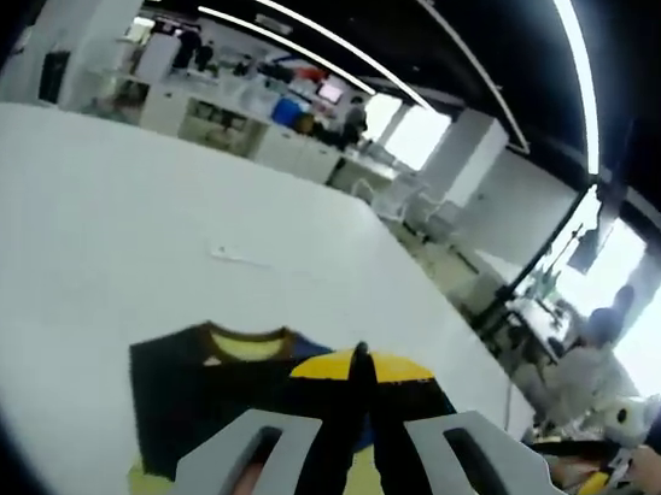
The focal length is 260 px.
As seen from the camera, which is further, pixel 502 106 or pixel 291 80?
pixel 291 80

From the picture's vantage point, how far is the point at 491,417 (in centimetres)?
38.7

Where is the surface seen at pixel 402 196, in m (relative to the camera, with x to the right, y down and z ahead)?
(0.729, -0.522, 2.524)

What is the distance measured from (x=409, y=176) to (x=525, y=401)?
2.36m

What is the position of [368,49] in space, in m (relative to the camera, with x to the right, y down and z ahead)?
(0.630, -3.960, 3.979)

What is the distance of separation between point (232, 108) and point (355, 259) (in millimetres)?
1954

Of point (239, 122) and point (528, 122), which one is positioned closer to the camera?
point (528, 122)

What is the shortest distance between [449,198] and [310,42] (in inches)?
194.36

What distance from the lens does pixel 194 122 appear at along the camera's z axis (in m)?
3.54

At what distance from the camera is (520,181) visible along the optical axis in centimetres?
372.2

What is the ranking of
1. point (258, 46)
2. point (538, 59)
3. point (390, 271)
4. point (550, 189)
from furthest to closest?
point (258, 46) > point (550, 189) > point (538, 59) > point (390, 271)

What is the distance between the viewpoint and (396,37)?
2.99 meters

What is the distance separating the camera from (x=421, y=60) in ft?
10.85

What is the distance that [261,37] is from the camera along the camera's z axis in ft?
15.69

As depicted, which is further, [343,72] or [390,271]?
[343,72]

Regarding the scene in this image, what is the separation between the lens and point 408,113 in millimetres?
5520

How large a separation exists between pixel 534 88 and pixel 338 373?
3.71 metres

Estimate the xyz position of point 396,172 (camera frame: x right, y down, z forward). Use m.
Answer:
(1.020, -1.184, 3.834)

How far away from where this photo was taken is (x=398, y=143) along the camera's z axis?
5.57 m

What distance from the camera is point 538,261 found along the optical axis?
693 millimetres

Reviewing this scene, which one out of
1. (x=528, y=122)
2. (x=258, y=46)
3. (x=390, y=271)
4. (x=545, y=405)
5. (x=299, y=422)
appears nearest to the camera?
(x=299, y=422)

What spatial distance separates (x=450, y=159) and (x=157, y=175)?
14.573ft

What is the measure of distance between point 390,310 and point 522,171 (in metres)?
4.91
